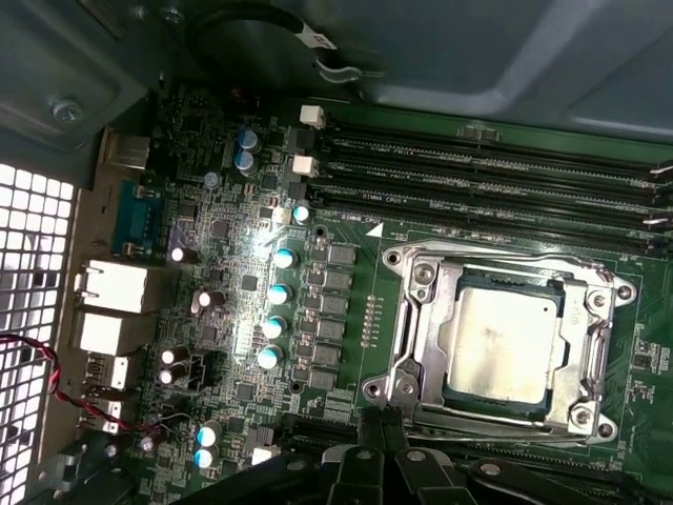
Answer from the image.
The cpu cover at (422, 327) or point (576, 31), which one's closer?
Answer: point (576, 31)
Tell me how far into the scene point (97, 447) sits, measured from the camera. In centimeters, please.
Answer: 16.8
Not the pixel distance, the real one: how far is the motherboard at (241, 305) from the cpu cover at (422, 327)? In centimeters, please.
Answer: 7.6
